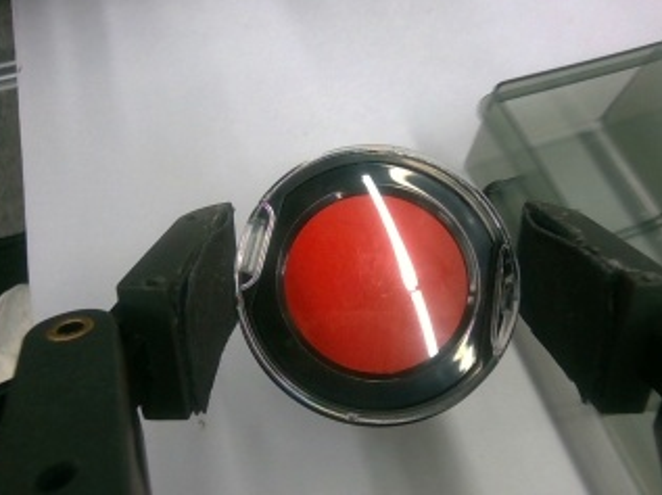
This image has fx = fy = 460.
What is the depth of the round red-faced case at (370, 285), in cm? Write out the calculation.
True size: about 5.4 cm
Edge pixels: (249, 221), (499, 353)
Size in the image = sqrt((499 - 249)^2 + (353 - 221)^2) = 283 px
Distance = focal length * true size / size in the image = 460 * 5.4 / 283 = 8.8 cm
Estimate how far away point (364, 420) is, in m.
0.08
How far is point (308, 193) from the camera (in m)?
0.09
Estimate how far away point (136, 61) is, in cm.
19.5
